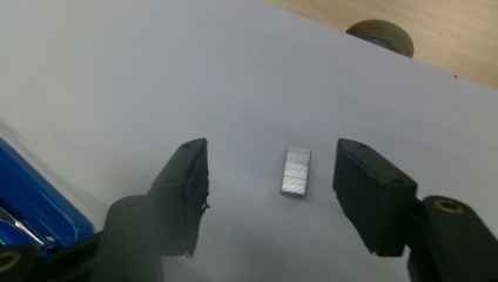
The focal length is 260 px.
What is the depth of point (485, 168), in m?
0.128
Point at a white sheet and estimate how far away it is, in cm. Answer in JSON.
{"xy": [118, 71], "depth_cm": 17.0}
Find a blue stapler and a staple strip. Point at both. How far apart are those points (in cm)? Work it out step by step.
Blue stapler: pixel (35, 206), depth ≈ 13.0 cm
Staple strip: pixel (295, 170), depth ≈ 13.3 cm
Difference across the image ≈ 13.5 cm
Depth difference = 13.3 - 13.0 = 0.3 cm
Straight-line distance = sqrt(difference across the image^2 + depth difference^2) = sqrt(13.5^2 + 0.3^2) = 13.5 cm
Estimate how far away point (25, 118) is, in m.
0.165
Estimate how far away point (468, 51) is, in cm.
17.7
